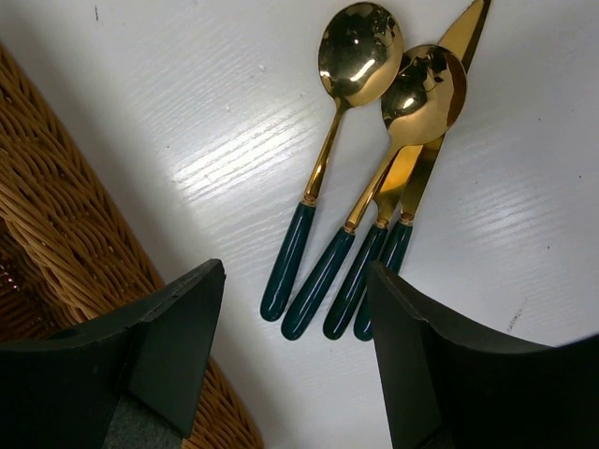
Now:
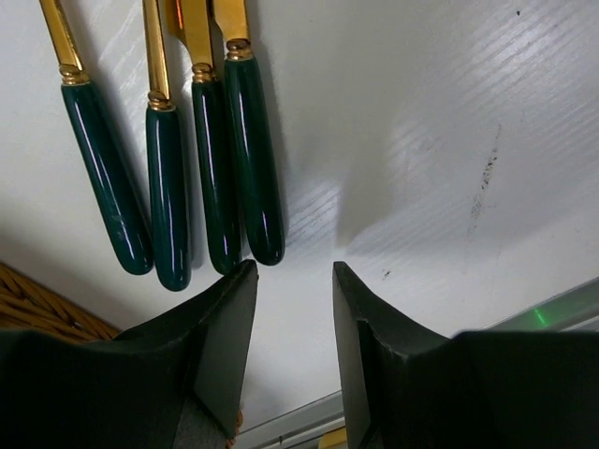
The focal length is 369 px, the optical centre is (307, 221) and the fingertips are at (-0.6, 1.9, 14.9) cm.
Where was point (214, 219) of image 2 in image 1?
[339, 304]
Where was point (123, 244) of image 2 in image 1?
[270, 297]
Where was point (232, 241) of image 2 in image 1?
[343, 324]
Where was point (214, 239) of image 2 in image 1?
[334, 316]
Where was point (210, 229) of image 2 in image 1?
[334, 309]
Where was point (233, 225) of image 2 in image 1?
[349, 312]
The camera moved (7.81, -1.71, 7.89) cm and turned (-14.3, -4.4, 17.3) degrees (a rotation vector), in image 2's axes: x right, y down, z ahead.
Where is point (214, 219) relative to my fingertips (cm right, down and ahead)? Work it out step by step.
Match in image 1: (339, 304)
Lens distortion: small
With the camera's turn undone = (339, 304) rotated by (14.3, 4.4, -17.3) degrees = (376, 195)
Parallax in x = 376 - 214 = 162 px
Pixels from centre = 376 - 307 = 69 px
Depth = (focal length · move right - pixels from centre · move ahead) / parallax = (369 · 7.81 - 69 · 7.89) / 162 = (2881.89 - 544.41) / 162 = 2337.48 / 162 = 14.4 cm
Right of the camera = (x - centre x) · depth / focal length = (214 - 307) · 14.4 / 369 = -3.6 cm
Down from the camera = (y - centre y) · depth / focal length = (219 - 221) · 14.4 / 369 = -0.1 cm
Offset = (right, down, depth) - fingertips = (-3.6, -0.1, 14.4) - (-0.6, 1.9, 14.9) = (-3.0, -2.0, -0.5) cm
Between the fingers? maybe
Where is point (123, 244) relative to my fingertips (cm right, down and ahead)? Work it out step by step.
Match in image 1: (270, 297)
Lens distortion: small
With the camera's turn undone = (270, 297) rotated by (14.3, 4.4, -17.3) degrees = (309, 208)
Parallax in x = 309 - 123 = 186 px
Pixels from centre = 309 - 307 = 2 px
Depth = (focal length · move right - pixels from centre · move ahead) / parallax = (369 · 7.81 - 2 · 7.89) / 186 = (2881.89 - 15.78) / 186 = 2866.11 / 186 = 15.4 cm
Right of the camera = (x - centre x) · depth / focal length = (123 - 307) · 15.4 / 369 = -7.7 cm
Down from the camera = (y - centre y) · depth / focal length = (244 - 221) · 15.4 / 369 = 1.0 cm
Offset = (right, down, depth) - fingertips = (-7.7, 1.0, 15.4) - (-0.6, 1.9, 14.9) = (-7.1, -0.9, 0.5) cm
Between the fingers? no
